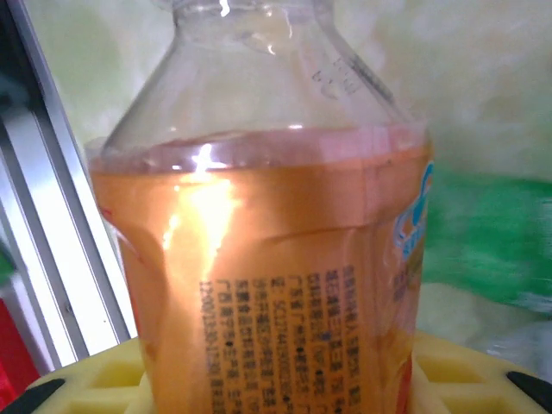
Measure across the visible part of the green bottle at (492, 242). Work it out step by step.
Actual span ≈ 5.4 cm
Edge pixels: (485, 296), (501, 177)
Apparent span = √((501 − 485)² + (296 − 177)²) = 120 px
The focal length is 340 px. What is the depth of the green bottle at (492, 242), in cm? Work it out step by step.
Distance = focal length × actual span / apparent span = 340 × 5.4 / 120 = 15.3 cm
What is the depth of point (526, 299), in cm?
14.6
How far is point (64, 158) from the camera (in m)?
0.207
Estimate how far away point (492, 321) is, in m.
0.191
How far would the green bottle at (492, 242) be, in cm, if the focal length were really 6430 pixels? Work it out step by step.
Distance = focal length × actual span / apparent span = 6430 × 5.4 / 120 = 289.4 cm
